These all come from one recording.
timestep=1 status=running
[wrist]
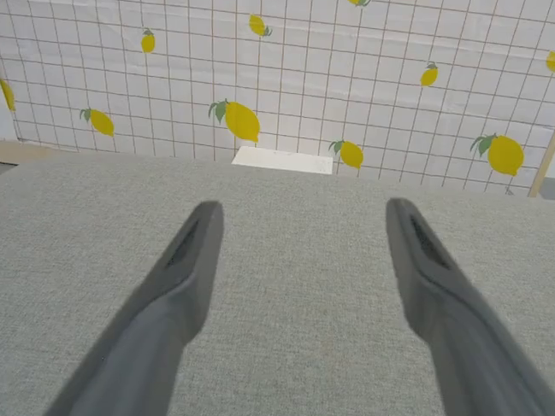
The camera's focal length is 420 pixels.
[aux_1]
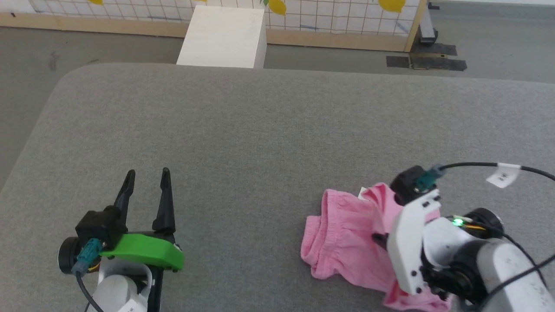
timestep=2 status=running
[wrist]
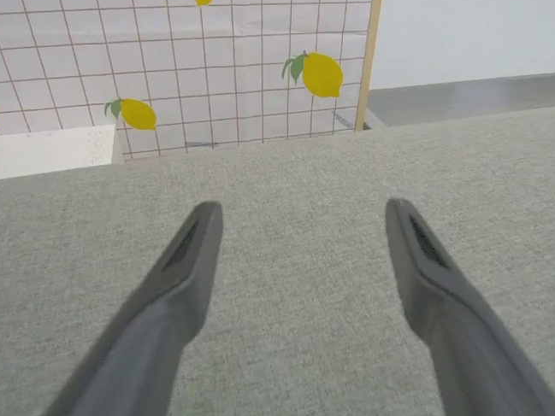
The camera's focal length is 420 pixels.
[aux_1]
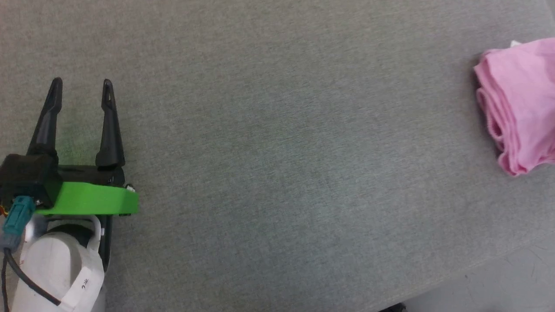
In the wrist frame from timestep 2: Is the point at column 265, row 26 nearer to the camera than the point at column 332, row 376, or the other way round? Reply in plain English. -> That's the point at column 332, row 376.
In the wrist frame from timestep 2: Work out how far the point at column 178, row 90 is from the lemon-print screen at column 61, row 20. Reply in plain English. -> I'd say 19.7 centimeters.
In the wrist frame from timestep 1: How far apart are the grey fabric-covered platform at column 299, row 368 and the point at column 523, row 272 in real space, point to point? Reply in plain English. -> Roughly 19.5 centimeters.
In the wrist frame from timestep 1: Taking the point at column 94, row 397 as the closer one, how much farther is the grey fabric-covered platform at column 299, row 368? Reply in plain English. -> Around 17.1 centimeters, I think.
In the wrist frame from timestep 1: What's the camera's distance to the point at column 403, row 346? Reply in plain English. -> It's roughly 24.9 centimeters from the lens.
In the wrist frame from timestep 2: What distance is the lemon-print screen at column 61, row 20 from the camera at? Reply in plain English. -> 59.1 centimeters from the camera.
